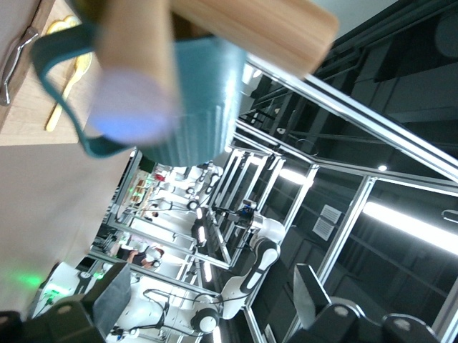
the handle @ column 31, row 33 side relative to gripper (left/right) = left
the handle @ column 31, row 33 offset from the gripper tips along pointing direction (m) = 0.244
